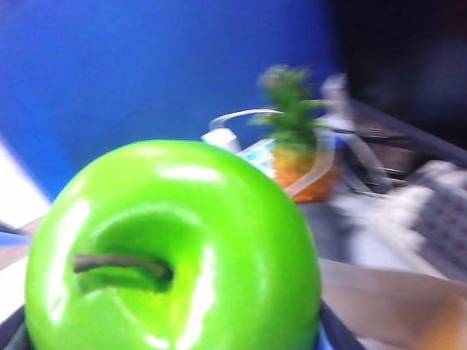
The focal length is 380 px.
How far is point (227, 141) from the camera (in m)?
0.659
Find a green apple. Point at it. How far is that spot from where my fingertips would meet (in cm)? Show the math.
Where the fingertips would meet: pixel (175, 305), depth: about 9.6 cm
Green apple: pixel (176, 251), depth: about 8.8 cm
Forward = object depth - fingertip depth = 8.8 - 9.6 = -0.8 cm
Right of the fingertips: about 0.1 cm
Down from the fingertips: about -1.5 cm
Total distance = sqrt(forward^2 + right^2 + down^2) = sqrt((-0.8)^2 + 0.1^2 + (-1.5)^2) = 1.7 cm
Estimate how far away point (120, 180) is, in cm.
9.2
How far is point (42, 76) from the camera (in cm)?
56.4
